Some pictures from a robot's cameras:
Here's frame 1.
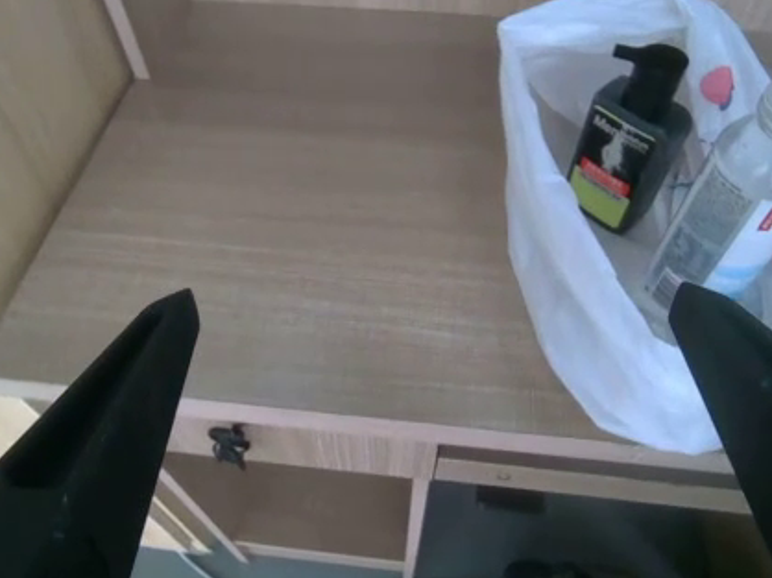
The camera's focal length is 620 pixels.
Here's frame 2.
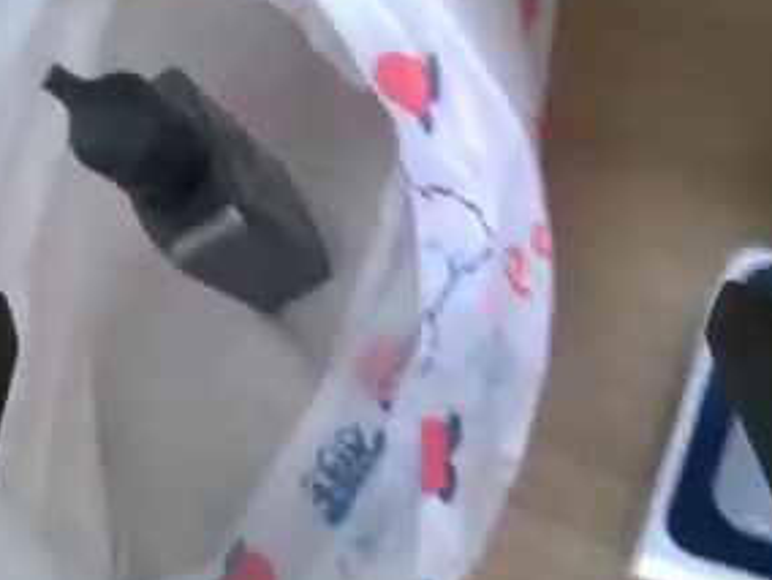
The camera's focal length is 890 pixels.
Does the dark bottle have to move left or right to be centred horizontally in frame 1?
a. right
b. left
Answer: b.
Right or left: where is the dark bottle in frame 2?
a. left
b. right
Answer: a.
